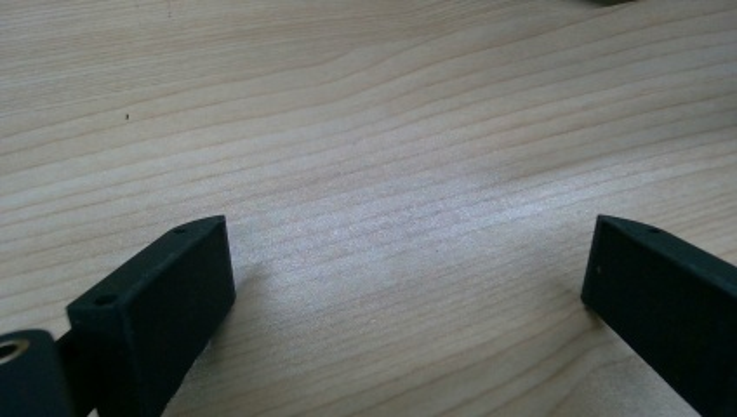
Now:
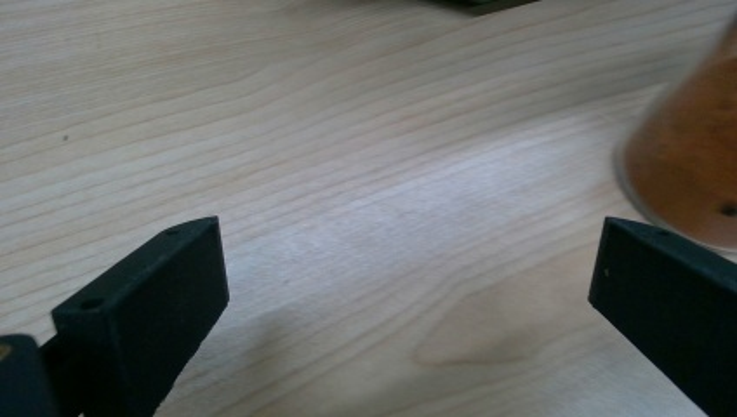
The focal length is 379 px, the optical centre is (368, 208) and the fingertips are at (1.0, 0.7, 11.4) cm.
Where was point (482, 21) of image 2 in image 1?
[613, 12]
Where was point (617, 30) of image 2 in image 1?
out of view
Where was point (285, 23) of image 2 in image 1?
[377, 1]
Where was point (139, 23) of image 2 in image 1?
out of view
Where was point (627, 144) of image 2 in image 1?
out of view
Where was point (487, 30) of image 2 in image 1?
[620, 23]
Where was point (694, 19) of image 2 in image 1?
out of view
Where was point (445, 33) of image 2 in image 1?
[567, 25]
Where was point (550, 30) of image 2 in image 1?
[703, 27]
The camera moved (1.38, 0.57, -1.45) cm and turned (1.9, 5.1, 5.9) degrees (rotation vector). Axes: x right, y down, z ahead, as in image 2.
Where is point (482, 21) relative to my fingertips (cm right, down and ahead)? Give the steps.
Same point in image 1: (613, 12)
Lens distortion: small
Without the rotation = (613, 12) rotated by (-1.9, -5.1, -5.9) degrees = (545, 16)
Parallax in x = 545 − 482 = 63 px
Pixels from centre = 545 − 368 = 177 px
Depth = (focal length × move right − pixels from centre × move ahead) ÷ parallax = (379 × 1.38 − 177 × (-1.45)) ÷ 63 = (523.02 − (-256.65)) ÷ 63 = 779.67 ÷ 63 = 12.4 cm
Right of the camera = (x − centre x) × depth ÷ focal length = (482 − 368) × 12.4 ÷ 379 = 3.7 cm
Down from the camera = (y − centre y) × depth ÷ focal length = (21 − 208) × 12.4 ÷ 379 = -6.1 cm
From the fingertips = (right, down, depth) − fingertips = (3.7, -6.1, 12.4) − (1.0, 0.7, 11.4) = (2.7, -6.8, 1.0) cm
Between the fingers? no
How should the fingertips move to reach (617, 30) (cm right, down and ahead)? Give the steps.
Same point in image 1: out of view, so can't triangulate
Estimated depth ≈ 11.9 cm
Right of the camera = (x − centre x) × depth ÷ focal length = (617 − 368) × 11.9 ÷ 379 = 7.8 cm
Down from the camera = (y − centre y) × depth ÷ focal length = (30 − 208) × 11.9 ÷ 379 = -5.6 cm
From the fingertips = (right, down, depth) − fingertips = (7.8, -5.6, 11.9) − (1.0, 0.7, 11.4) = (6.8, -6.3, 0.5) cm
Between the fingers? no
